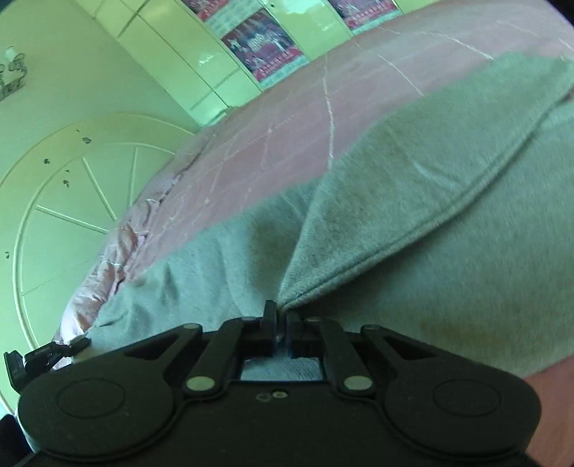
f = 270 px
> Give me the depth of the spot at pixel [264, 158].
about 480 mm
> How far from the camera would you say the spot at pixel [278, 39] is?
about 1389 mm
> what depth is the white arched door at [72, 201] at
about 892 mm
